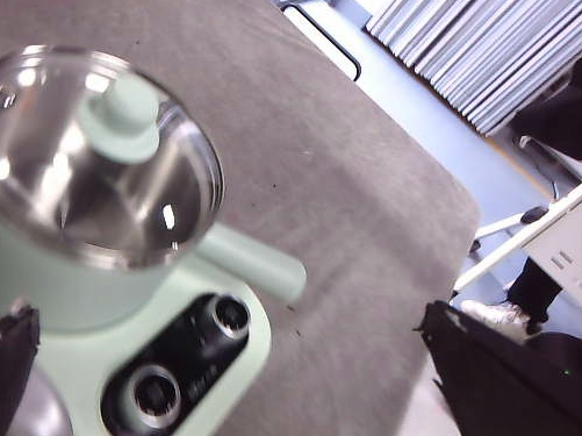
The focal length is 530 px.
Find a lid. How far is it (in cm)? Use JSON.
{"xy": [83, 152], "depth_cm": 28.9}
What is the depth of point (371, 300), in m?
0.58
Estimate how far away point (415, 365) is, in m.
0.55
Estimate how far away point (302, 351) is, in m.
0.48
